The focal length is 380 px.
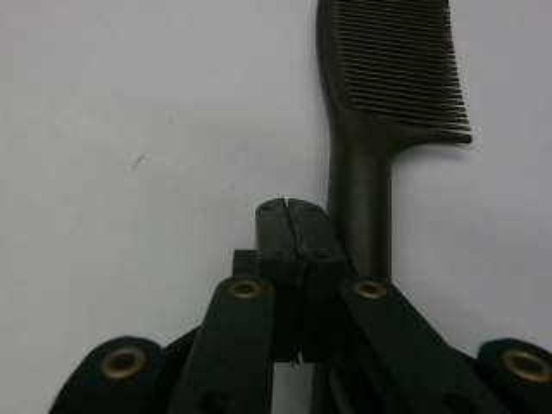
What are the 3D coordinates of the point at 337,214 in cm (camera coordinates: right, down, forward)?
(1.5, 0.2, 9.3)

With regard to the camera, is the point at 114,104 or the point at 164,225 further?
the point at 114,104

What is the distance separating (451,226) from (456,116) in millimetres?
41

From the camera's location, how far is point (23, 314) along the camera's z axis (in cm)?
11.3

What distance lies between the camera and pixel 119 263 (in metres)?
0.12

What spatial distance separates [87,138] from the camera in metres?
0.14

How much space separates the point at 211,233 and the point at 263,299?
0.06 m

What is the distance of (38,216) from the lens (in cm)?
12.6

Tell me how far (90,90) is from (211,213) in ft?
0.25

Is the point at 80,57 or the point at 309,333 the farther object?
the point at 80,57

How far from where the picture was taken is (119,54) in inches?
6.07

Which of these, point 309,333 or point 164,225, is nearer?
point 309,333

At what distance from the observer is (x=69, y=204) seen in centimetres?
12.8

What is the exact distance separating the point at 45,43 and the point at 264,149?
11.3 centimetres

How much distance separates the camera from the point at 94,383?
51mm

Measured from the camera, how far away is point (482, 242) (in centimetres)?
11.8

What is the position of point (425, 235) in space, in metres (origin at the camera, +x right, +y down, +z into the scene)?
(0.046, 0.009, 0.119)
